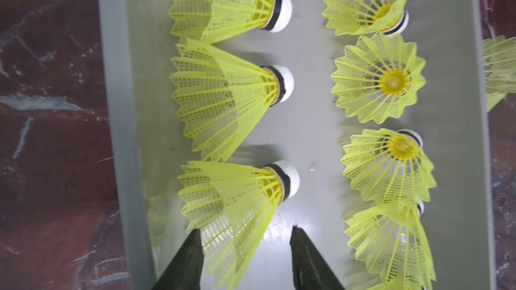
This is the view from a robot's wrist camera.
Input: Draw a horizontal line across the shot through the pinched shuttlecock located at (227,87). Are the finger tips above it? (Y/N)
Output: N.
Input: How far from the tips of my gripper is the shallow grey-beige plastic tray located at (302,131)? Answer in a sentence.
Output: Measured from the fingertips, the shallow grey-beige plastic tray located at (302,131) is 10.1cm away.
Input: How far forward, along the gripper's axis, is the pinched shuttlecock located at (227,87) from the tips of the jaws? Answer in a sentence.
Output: Along the gripper's pointing direction, the pinched shuttlecock located at (227,87) lies ahead of the fingertips by 3.0cm.
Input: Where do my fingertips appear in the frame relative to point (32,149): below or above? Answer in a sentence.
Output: In the frame, the fingertips are below point (32,149).
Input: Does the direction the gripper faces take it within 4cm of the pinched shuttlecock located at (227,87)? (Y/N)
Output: N.
